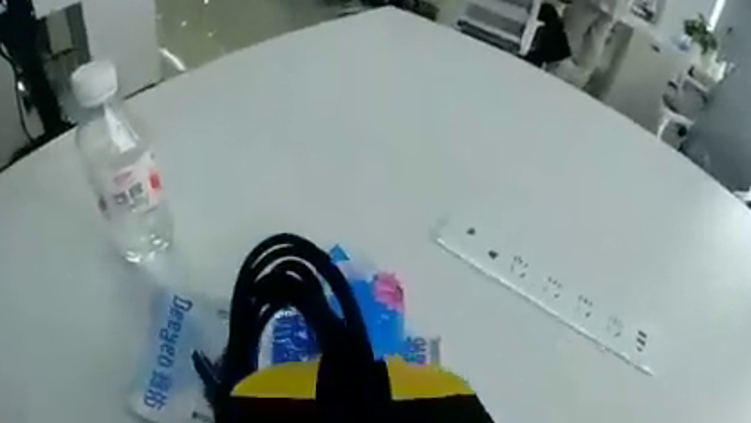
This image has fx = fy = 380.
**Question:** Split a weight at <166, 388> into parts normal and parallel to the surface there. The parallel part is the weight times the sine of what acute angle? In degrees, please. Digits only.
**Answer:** 12

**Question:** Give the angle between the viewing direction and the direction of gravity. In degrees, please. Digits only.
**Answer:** 44

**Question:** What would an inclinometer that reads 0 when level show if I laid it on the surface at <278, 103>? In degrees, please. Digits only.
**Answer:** 0

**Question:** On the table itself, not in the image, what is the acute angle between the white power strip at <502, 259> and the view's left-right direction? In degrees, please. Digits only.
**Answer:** 35

